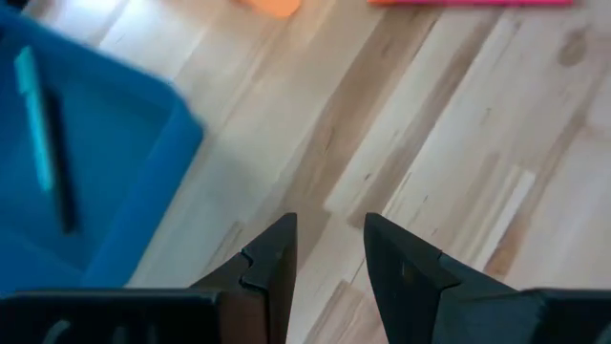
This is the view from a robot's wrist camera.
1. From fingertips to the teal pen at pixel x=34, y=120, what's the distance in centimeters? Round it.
Approximately 32 cm
